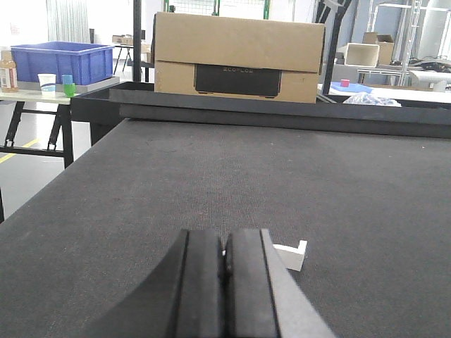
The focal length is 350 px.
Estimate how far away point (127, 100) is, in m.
0.954
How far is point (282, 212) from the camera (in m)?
0.507
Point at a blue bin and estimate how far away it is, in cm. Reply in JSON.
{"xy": [63, 60], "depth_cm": 149.2}
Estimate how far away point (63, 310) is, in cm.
30.7
